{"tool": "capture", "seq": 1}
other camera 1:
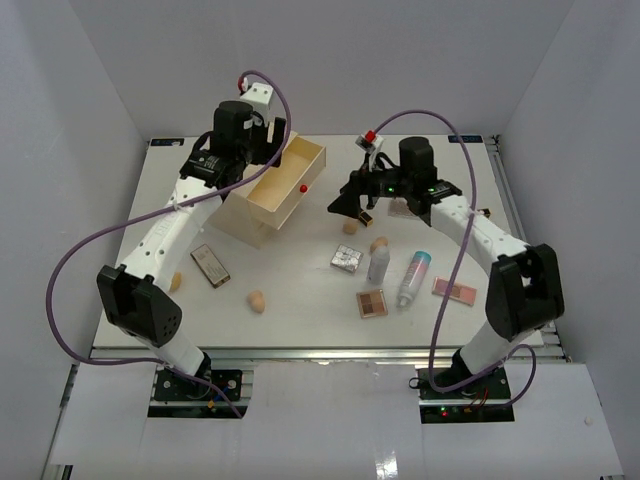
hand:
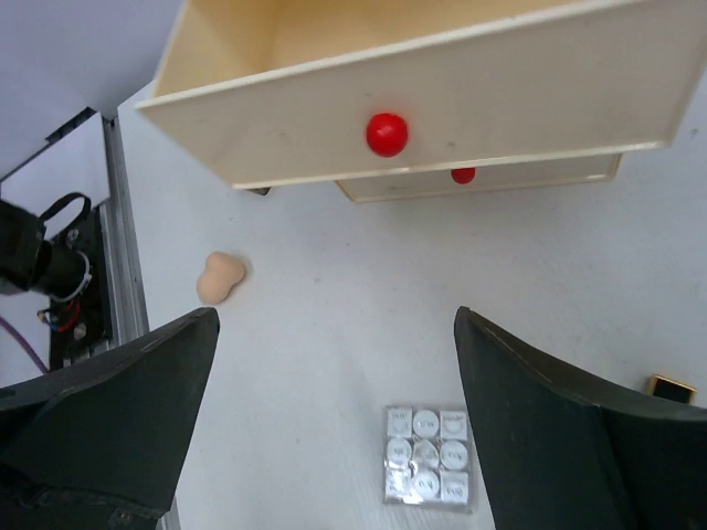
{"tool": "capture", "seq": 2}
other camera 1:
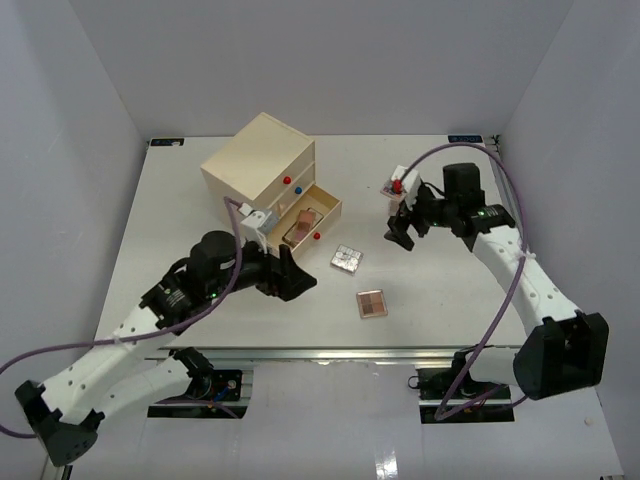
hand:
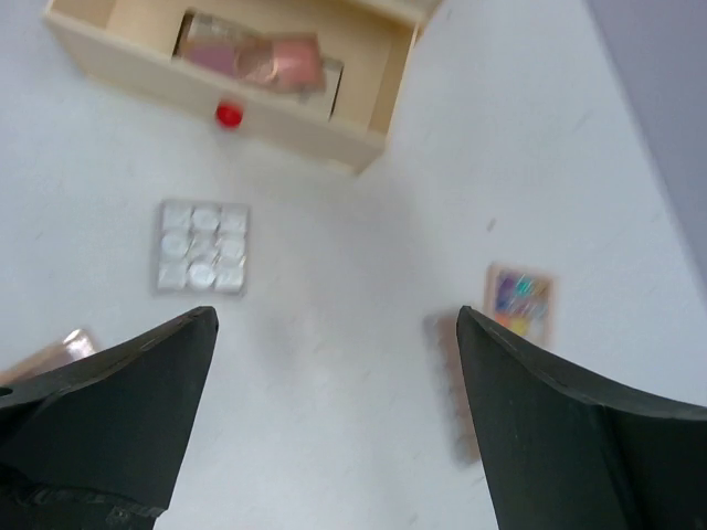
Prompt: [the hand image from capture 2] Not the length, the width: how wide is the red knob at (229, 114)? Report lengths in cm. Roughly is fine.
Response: approximately 2 cm

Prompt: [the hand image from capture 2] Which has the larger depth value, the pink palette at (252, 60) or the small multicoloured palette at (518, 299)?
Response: the small multicoloured palette

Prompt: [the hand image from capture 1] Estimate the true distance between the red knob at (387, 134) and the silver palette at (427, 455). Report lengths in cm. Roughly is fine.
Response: approximately 24 cm

